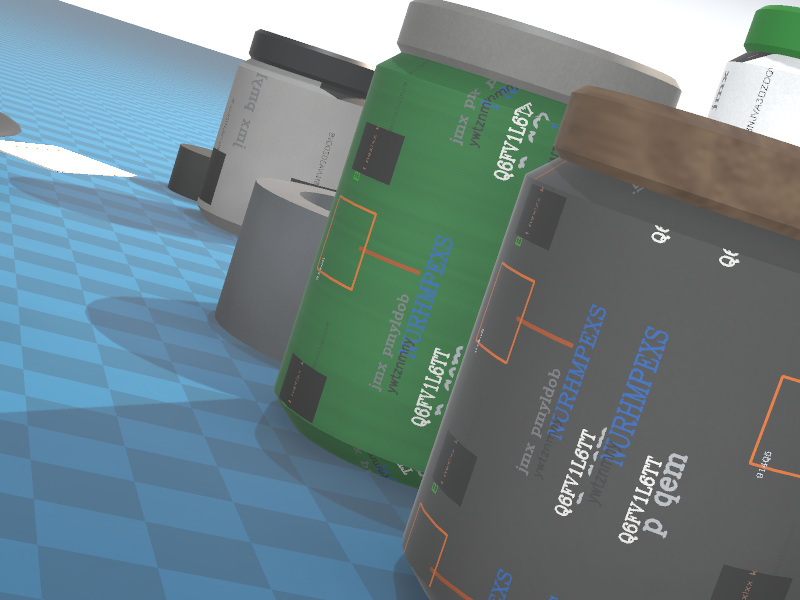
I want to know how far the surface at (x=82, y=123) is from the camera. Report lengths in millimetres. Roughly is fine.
956 mm.
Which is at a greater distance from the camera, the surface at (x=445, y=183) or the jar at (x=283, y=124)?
The jar at (x=283, y=124).
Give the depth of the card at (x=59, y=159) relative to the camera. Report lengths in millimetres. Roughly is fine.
729 mm.
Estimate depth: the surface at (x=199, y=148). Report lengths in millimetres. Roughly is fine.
776 mm.
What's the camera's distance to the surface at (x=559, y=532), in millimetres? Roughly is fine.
244 mm.
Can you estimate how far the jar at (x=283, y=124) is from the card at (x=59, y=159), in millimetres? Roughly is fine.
143 mm.
